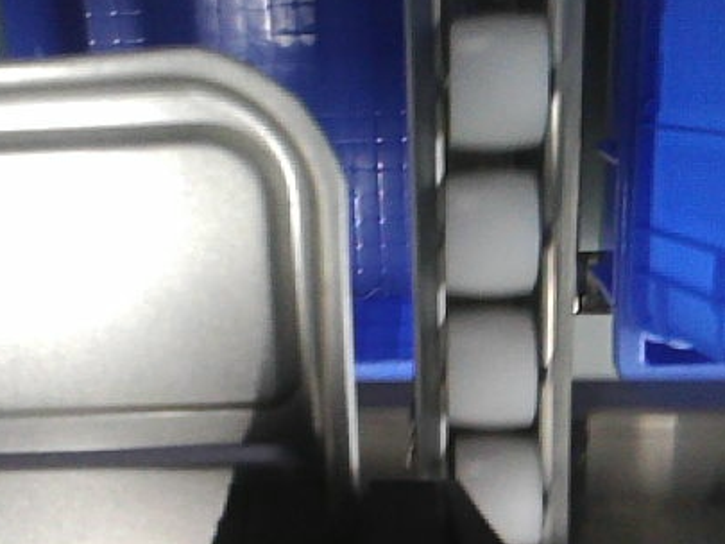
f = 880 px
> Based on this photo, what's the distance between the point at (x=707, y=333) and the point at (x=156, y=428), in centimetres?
43.7
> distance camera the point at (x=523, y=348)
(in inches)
8.7
